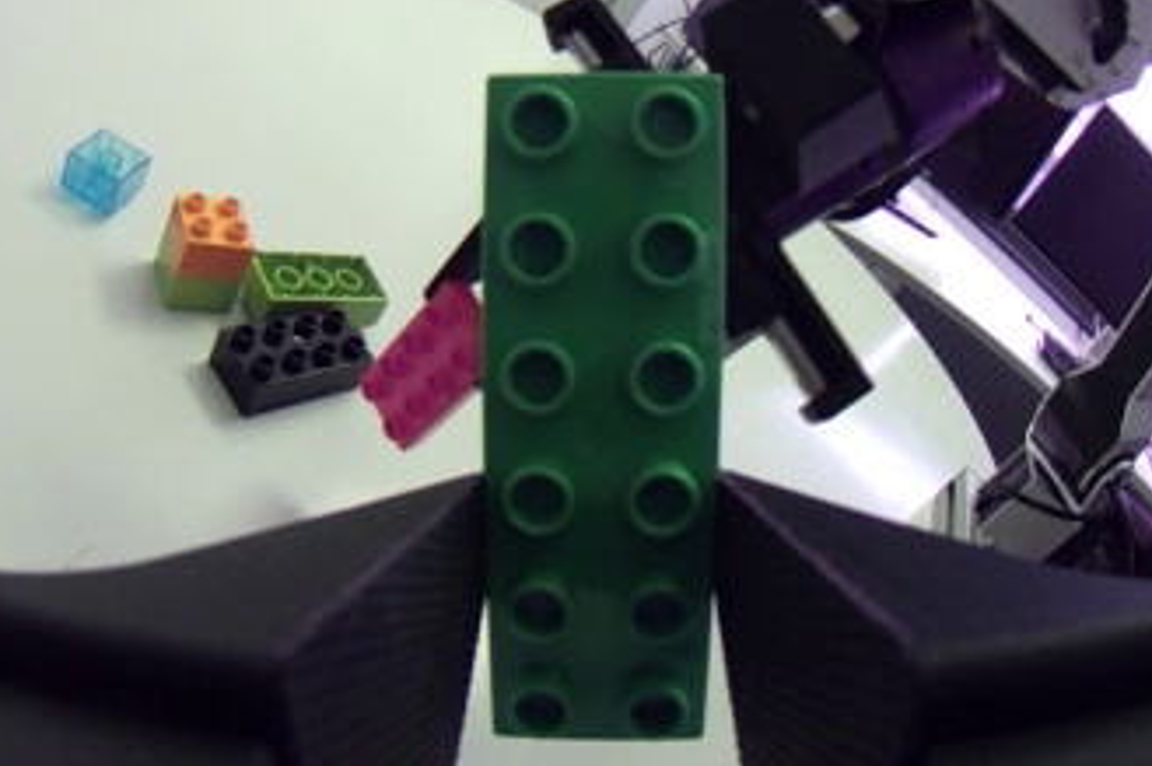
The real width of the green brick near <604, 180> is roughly 3 centimetres.
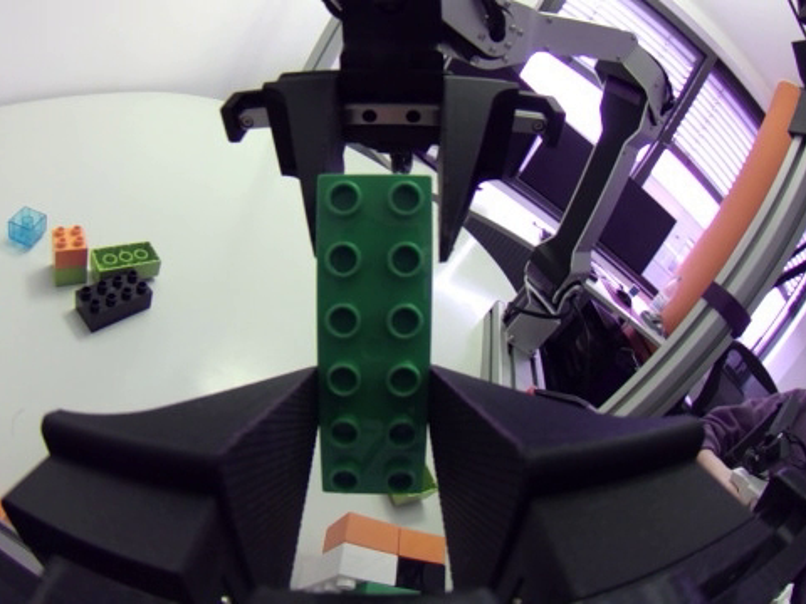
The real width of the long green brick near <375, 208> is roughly 3 centimetres.
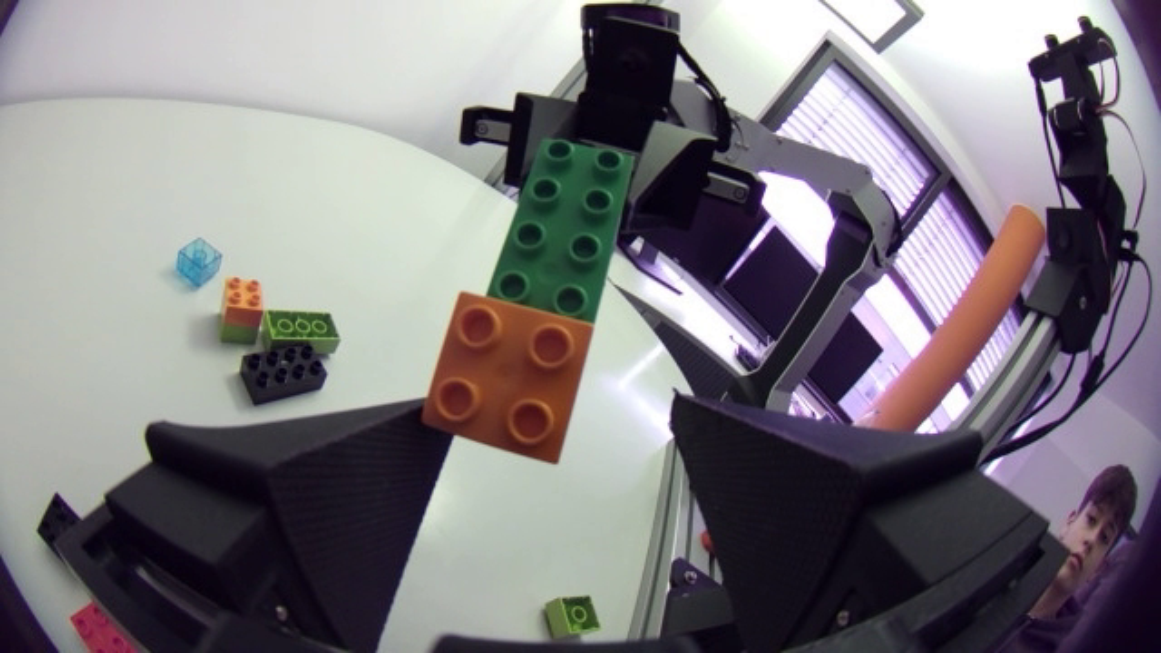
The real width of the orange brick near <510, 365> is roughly 3 centimetres.
